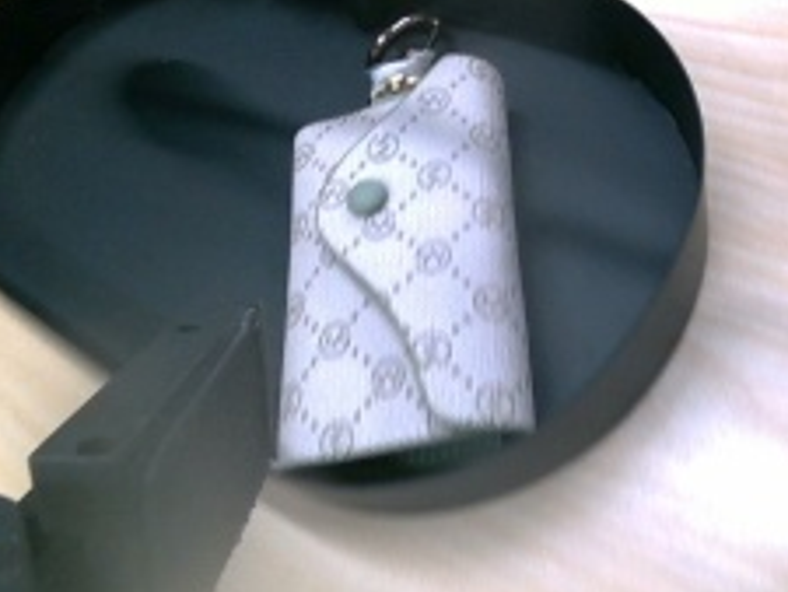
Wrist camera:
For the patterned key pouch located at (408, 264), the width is 2.3 inches.
